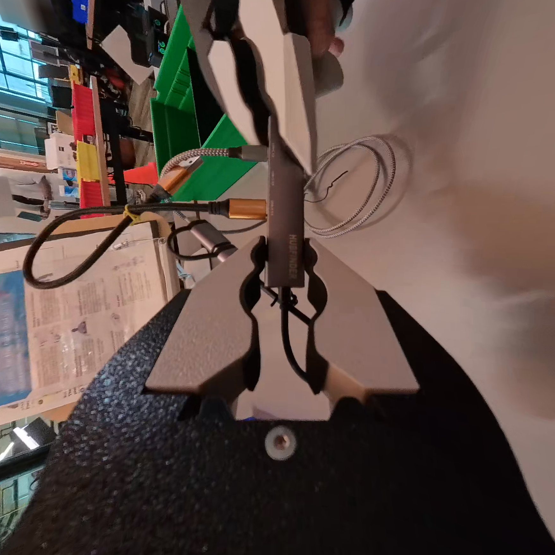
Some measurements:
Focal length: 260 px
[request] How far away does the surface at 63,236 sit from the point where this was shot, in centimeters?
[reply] 47.8 centimeters
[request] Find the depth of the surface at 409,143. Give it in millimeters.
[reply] 222 millimeters
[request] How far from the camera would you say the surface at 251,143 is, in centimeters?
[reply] 16.4 centimeters
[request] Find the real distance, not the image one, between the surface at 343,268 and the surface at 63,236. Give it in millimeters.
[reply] 564 millimeters
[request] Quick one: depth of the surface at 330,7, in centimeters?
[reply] 14.3 centimeters
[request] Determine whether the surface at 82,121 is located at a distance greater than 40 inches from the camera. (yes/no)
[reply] yes
